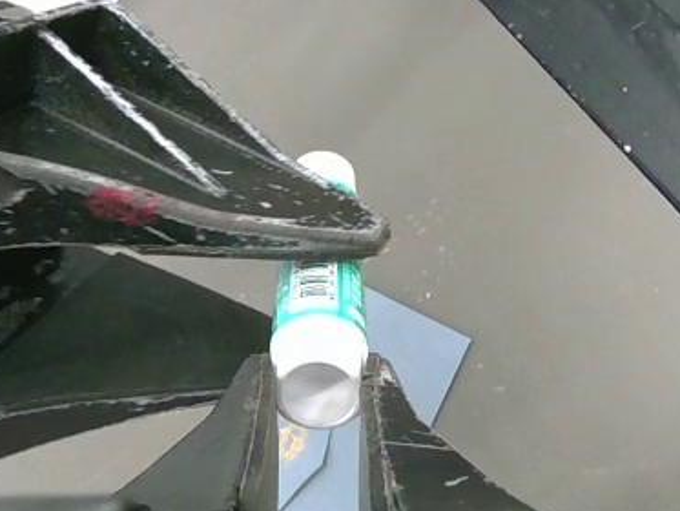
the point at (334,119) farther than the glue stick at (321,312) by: 37.3 centimetres
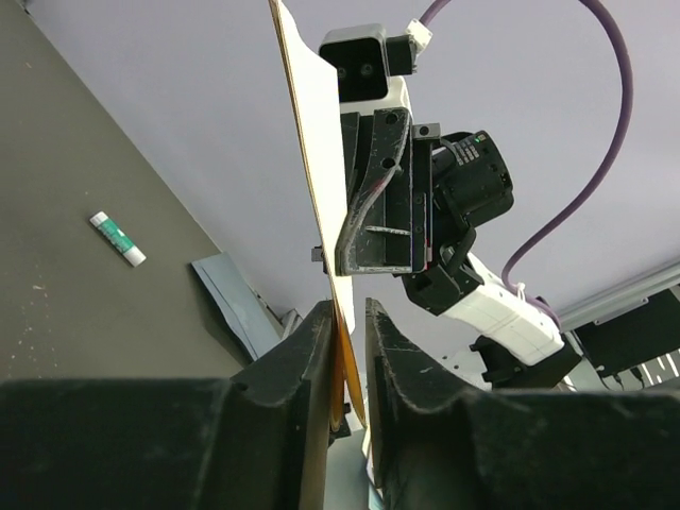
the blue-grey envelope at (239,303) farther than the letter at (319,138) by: 56.8 centimetres
